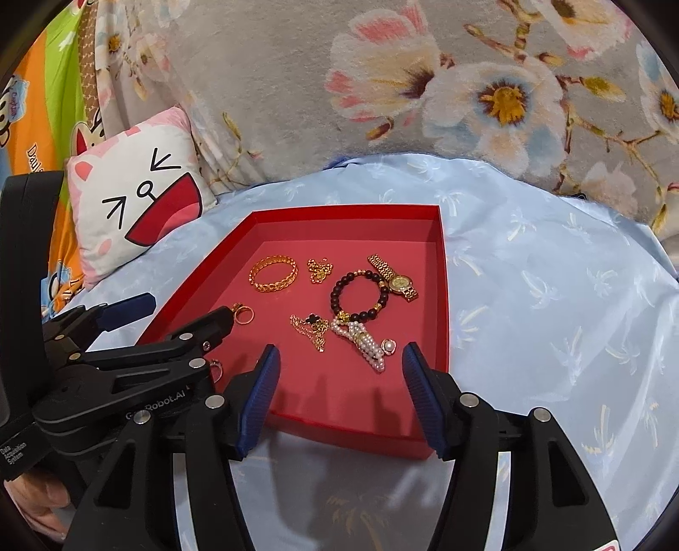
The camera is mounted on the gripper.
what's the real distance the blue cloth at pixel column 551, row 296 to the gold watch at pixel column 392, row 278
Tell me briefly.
Straight line: 16.8 cm.
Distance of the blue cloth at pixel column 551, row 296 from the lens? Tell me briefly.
Roughly 19.7 cm.
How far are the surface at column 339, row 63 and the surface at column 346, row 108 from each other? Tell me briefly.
About 7.8 cm, straight-line.
